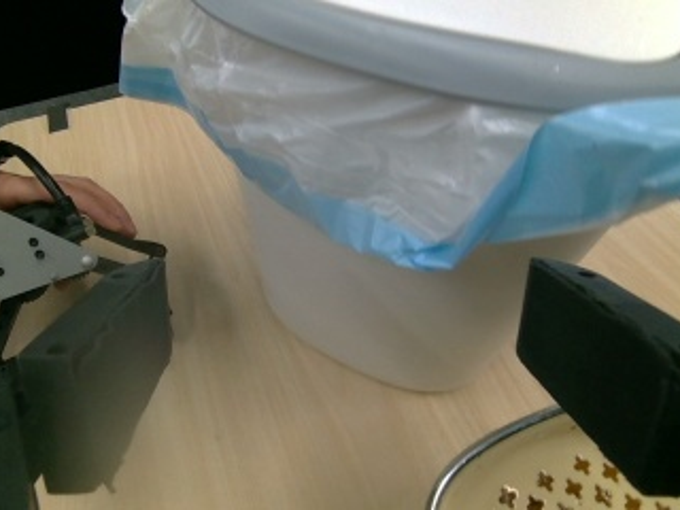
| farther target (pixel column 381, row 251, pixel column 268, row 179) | pixel column 268, row 179 |
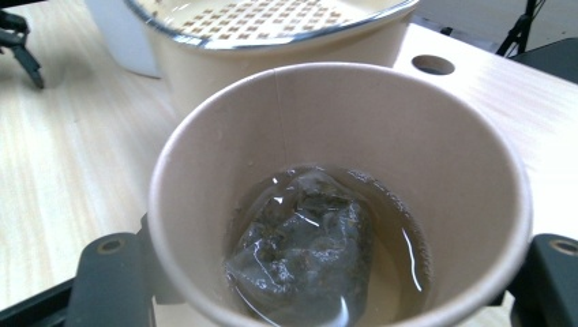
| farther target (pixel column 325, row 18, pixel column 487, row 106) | pixel column 487, row 106 |
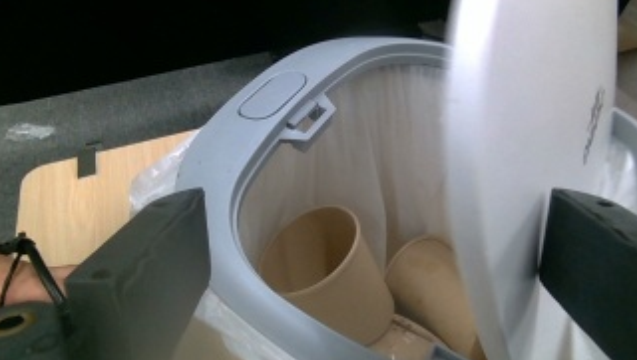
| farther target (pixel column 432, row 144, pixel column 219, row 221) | pixel column 432, row 144 |
